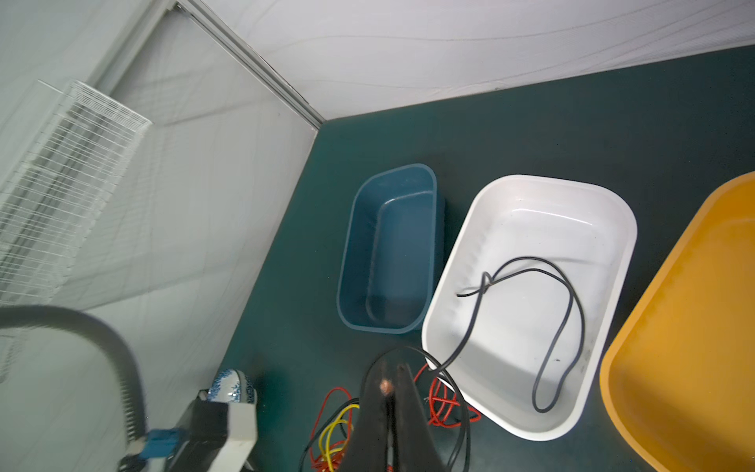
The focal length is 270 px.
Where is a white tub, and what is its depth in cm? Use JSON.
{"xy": [567, 222], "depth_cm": 33.1}
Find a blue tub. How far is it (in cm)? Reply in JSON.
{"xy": [391, 264], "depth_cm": 46.1}
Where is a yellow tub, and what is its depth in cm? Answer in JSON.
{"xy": [677, 371], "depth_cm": 24.1}
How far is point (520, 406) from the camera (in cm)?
28.1
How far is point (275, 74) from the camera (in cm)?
67.4
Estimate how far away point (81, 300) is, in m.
0.478
